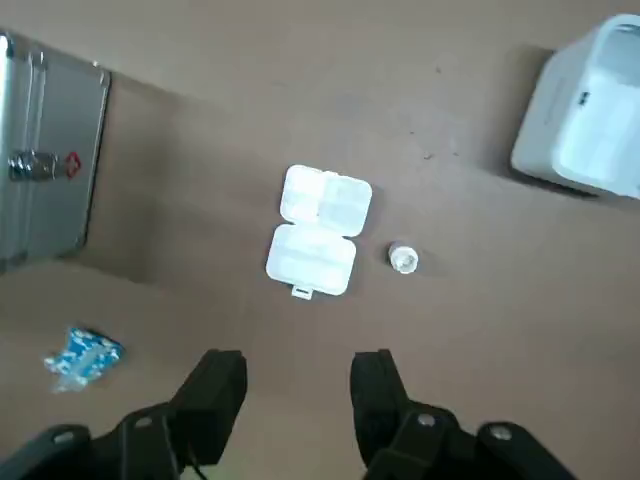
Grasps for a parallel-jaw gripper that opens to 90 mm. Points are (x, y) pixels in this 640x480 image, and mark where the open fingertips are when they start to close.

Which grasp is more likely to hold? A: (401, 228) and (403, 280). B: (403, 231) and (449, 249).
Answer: A

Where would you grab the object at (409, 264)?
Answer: [[383, 264], [420, 245]]

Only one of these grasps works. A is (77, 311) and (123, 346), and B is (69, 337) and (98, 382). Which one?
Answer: B

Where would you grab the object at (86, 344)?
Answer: [[64, 343], [105, 378]]

